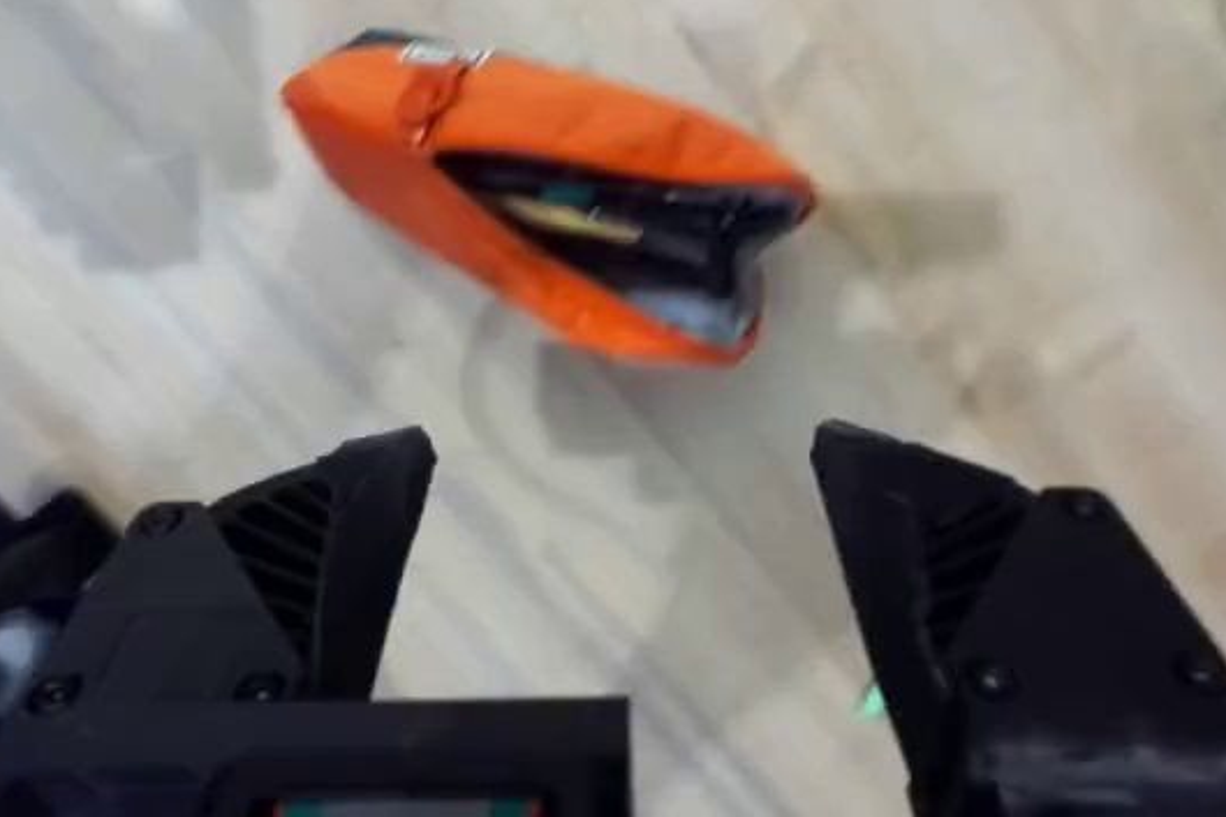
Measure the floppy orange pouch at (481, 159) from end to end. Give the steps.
Actual size ≈ 22.5 cm
Edge pixels: (291, 77), (763, 281)
Size in the image = √((763 − 291)² + (281 − 77)²) = 514 px
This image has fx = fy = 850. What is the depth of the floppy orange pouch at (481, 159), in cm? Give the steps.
Distance from the camera = focal length × actual size / size in the image = 850 × 22.5 / 514 = 37.2 cm
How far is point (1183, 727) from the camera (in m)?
0.100
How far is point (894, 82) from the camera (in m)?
0.400
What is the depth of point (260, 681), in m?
0.110
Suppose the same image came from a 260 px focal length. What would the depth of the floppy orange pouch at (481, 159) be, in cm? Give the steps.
Distance from the camera = focal length × actual size / size in the image = 260 × 22.5 / 514 = 11.4 cm
